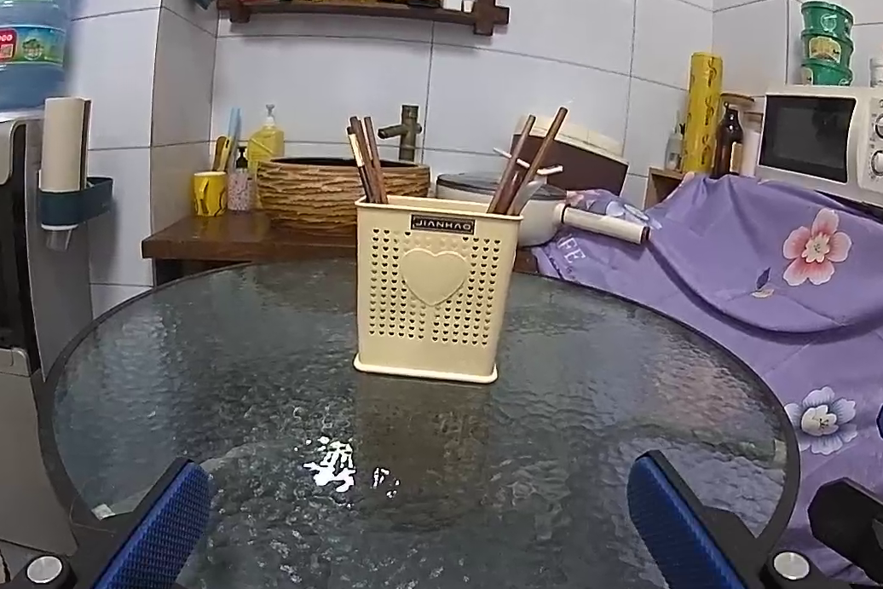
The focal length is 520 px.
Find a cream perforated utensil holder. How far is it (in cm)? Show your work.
Pixel: (432, 279)
Edges: (357, 281), (507, 295)
Apparent span = sqrt((507 - 357)^2 + (295 - 281)^2) = 151 px
Real span: about 13.2 cm
Depth = focal length * real span / apparent span = 520 * 13.2 / 151 = 45.5 cm
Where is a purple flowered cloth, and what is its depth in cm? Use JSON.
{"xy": [849, 314], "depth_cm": 64.6}
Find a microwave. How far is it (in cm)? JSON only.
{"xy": [839, 141], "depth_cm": 78.7}
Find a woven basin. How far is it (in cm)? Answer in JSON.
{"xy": [304, 194], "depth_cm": 98.7}
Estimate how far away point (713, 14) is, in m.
1.29
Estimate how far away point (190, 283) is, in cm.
69.6
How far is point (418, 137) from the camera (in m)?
1.37
